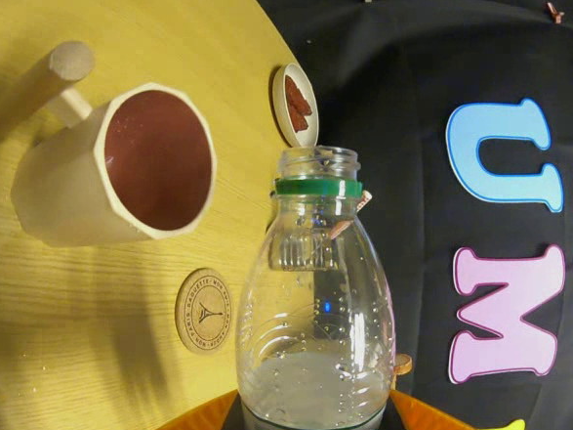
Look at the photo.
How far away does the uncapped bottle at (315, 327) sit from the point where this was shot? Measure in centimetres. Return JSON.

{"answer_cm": 9.3}

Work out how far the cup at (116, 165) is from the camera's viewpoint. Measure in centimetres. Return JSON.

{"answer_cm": 18.1}

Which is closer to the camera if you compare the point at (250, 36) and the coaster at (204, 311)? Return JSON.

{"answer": "coaster at (204, 311)"}

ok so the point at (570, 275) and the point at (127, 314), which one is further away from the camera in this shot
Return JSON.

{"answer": "point at (570, 275)"}

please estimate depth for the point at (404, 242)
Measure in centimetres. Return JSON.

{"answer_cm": 66.1}

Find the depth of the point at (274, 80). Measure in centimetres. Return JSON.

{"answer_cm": 59.4}

